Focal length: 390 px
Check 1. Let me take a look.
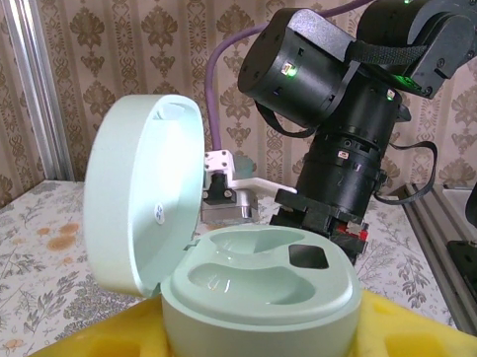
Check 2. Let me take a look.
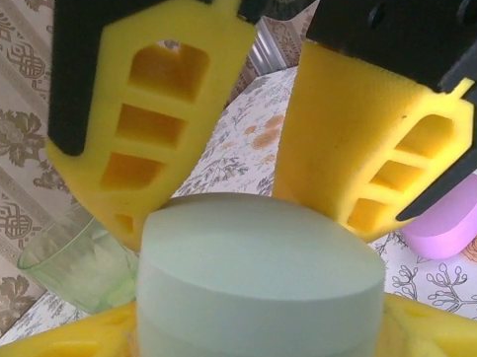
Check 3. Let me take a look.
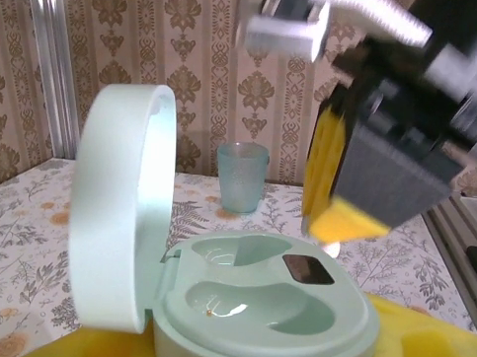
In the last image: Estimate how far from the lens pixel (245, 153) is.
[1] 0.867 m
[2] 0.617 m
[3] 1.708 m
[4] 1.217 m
[2] 0.617 m
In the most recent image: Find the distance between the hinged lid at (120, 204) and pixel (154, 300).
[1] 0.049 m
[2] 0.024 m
[2] 0.024 m
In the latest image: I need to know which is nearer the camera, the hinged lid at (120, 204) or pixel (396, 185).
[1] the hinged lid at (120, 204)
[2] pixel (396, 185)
[1] the hinged lid at (120, 204)
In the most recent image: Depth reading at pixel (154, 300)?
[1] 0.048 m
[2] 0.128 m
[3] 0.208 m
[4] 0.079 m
[4] 0.079 m
